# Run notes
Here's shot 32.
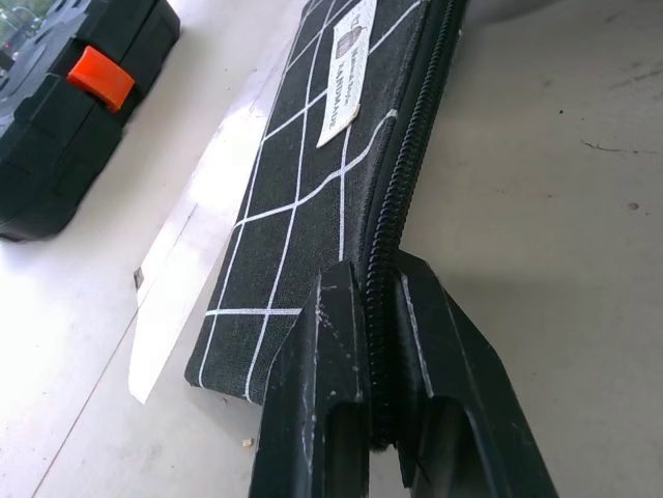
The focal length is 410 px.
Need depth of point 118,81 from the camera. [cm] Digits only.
29.3
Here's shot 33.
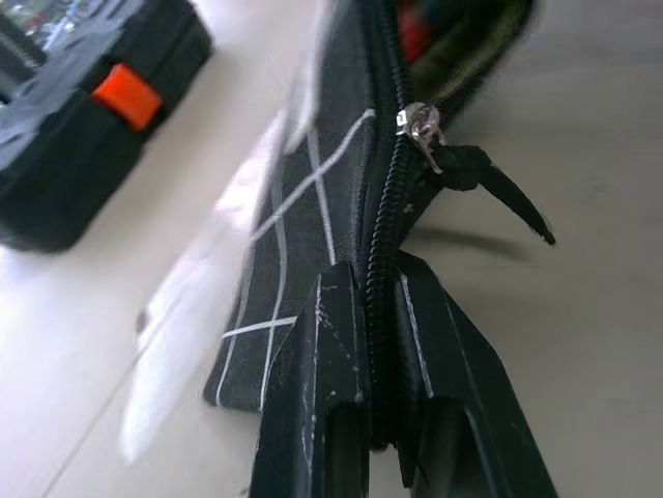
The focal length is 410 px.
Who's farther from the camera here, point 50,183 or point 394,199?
point 50,183
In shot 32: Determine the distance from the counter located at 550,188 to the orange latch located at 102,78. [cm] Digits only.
29.6
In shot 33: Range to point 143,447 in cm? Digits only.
16.7
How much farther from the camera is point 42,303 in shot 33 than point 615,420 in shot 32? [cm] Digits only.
17.1
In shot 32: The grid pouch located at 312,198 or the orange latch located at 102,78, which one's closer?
grid pouch
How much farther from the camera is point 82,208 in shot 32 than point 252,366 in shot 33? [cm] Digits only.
13.5
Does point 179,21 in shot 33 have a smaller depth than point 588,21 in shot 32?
no
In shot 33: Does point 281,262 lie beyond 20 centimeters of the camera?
no
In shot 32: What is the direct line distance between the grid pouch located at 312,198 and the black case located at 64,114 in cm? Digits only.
22.3
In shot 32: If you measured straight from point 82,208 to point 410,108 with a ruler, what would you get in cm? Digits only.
28.0
